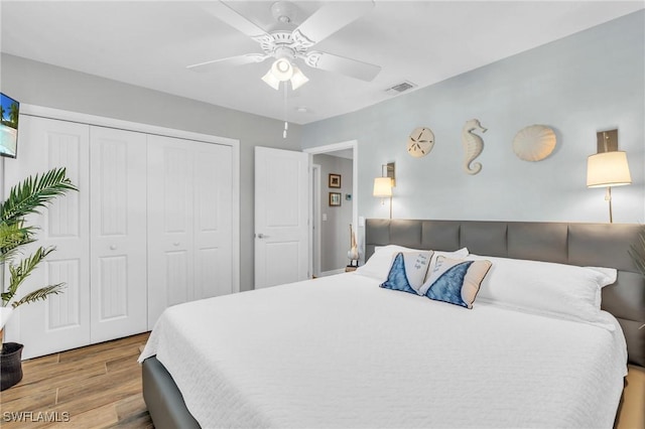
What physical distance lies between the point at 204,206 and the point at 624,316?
369cm

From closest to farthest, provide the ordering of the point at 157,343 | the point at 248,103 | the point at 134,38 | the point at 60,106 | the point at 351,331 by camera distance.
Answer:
the point at 351,331
the point at 157,343
the point at 134,38
the point at 60,106
the point at 248,103

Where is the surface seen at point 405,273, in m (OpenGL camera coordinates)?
(0.63, -0.45, -2.38)

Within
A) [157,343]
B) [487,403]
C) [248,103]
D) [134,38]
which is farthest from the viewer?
[248,103]

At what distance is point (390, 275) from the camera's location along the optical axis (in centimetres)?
247

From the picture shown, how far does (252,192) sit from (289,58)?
2.25 m

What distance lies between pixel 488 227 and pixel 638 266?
91cm

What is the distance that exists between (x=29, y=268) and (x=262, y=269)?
2.17 m

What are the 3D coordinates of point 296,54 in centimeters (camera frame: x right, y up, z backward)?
(-17, 103, -202)

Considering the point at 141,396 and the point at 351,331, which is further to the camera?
the point at 141,396

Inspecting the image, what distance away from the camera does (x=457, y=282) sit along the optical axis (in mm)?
2055

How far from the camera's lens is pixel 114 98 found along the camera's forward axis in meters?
3.01

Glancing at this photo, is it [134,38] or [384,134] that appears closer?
[134,38]

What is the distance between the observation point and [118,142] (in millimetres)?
3047

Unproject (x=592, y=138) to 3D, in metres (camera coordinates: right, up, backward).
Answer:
(1.84, 0.52, -2.14)

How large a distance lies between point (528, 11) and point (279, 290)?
2.47 meters

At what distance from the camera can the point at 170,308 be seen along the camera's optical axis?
1.97 meters

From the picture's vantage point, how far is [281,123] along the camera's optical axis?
169 inches

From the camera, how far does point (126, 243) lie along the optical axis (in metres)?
3.10

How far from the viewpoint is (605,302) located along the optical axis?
2.01 m

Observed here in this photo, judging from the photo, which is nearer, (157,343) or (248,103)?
(157,343)

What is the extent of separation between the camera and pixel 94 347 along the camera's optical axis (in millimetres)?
2883

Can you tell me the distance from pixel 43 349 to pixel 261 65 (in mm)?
3080
